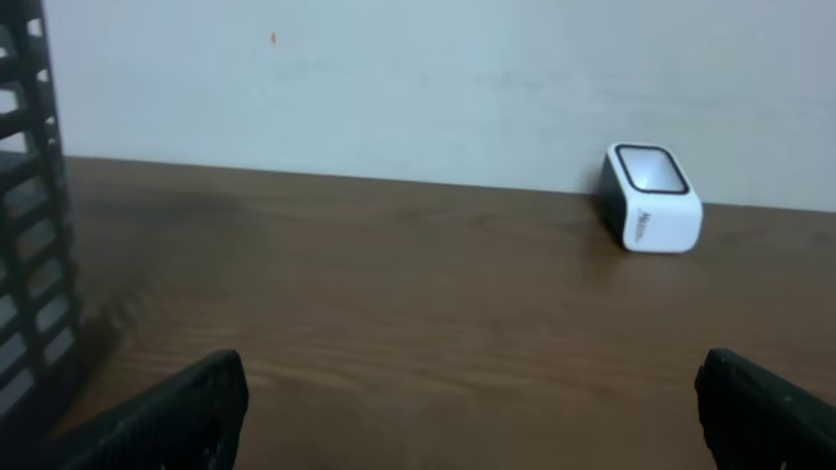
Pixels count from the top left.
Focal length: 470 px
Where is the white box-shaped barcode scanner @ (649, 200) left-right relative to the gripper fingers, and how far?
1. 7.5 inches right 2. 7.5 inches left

1

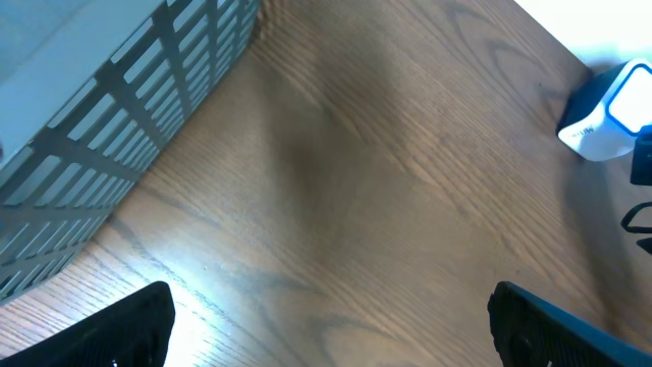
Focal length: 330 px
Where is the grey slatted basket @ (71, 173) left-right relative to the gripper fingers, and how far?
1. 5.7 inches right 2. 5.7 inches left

2

